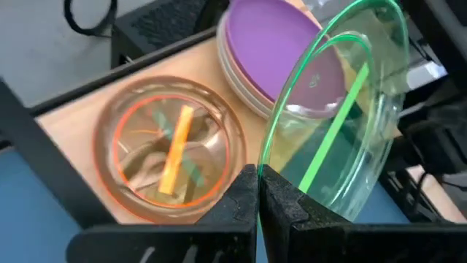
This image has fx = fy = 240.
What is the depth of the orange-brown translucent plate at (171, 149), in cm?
24.8
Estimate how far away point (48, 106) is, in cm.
22.5
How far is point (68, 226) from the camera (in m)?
0.226
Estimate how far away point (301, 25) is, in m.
0.350
